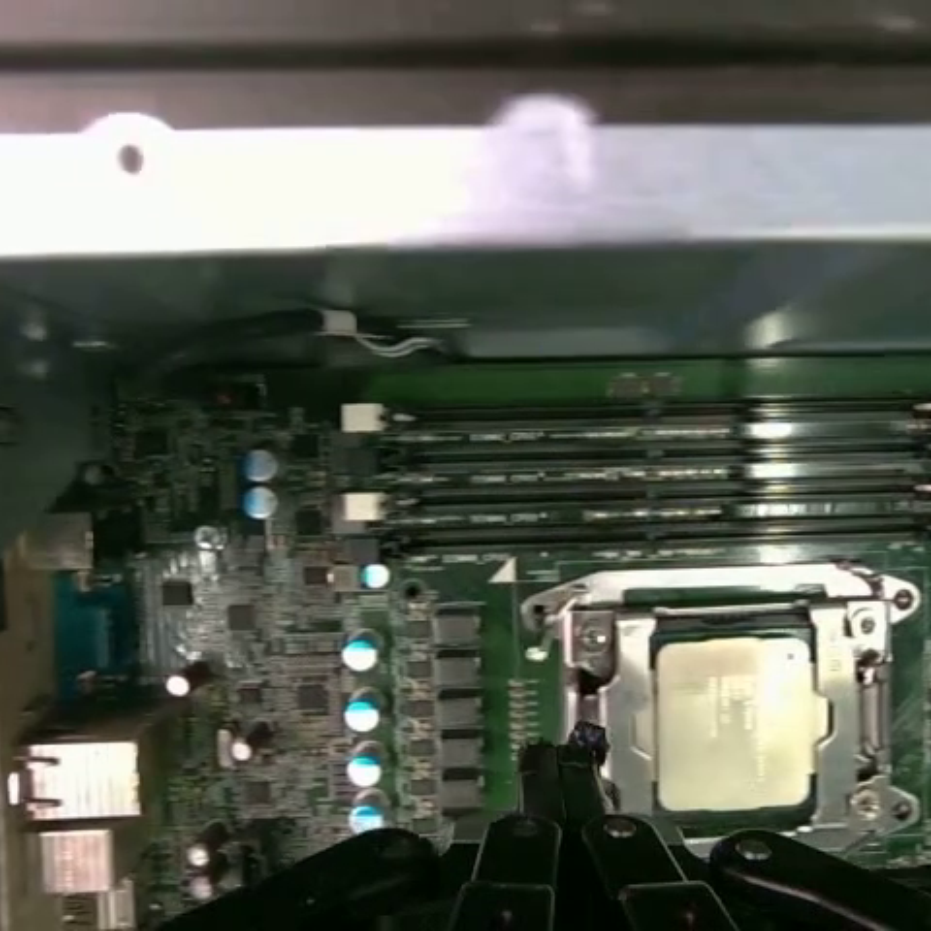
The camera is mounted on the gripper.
How wide should I open the fingers to get around the seated cpu located at (730, 724), in metres? Tell me briefly. Answer: The breadth of the seated cpu located at (730, 724) is about 0.041 metres.
Please tell me the depth of the seated cpu located at (730, 724) as seen from the camera. Answer in metres. Tell me briefly. Answer: The distance between the lens and the seated cpu located at (730, 724) is 0.191 metres.
